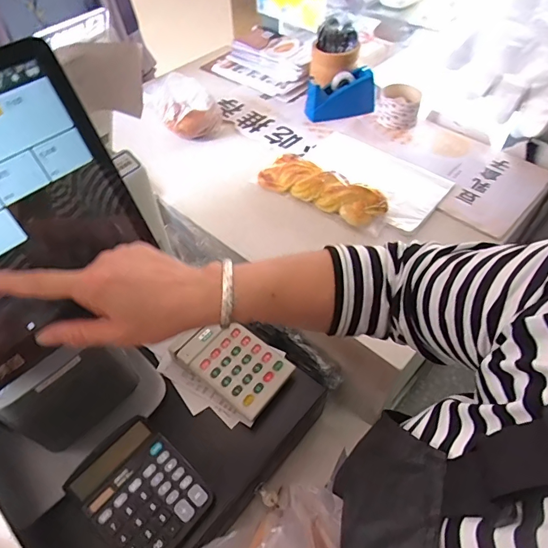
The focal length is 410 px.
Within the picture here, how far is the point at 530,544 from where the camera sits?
6.86 inches

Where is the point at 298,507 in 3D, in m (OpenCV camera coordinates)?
(0.017, 0.158, 0.278)

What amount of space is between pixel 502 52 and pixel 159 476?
81.7 centimetres

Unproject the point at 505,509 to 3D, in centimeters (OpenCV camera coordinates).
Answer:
(10.5, 10.7, 18.8)

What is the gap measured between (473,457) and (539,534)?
0.042 meters

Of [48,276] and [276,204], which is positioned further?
[276,204]

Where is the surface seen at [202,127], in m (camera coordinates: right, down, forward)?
(-0.139, -0.283, 0.800)

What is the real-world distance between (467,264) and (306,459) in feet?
1.450

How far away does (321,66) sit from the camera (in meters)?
0.866

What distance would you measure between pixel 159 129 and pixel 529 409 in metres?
0.789

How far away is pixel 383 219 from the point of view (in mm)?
679

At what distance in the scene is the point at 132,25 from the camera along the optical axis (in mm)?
1039

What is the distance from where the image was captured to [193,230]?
2.268 ft

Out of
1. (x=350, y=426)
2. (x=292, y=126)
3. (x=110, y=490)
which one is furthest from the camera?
(x=292, y=126)

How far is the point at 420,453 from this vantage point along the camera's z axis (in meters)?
0.243

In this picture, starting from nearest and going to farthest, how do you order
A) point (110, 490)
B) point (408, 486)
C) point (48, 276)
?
point (408, 486), point (48, 276), point (110, 490)

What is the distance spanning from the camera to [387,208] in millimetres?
686

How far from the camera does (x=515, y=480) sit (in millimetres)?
188

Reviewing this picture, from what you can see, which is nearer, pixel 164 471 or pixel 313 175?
pixel 164 471

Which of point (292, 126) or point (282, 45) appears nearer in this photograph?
point (292, 126)

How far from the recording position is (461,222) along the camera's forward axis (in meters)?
0.687

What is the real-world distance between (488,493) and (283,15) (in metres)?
1.073

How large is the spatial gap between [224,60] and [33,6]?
415 mm
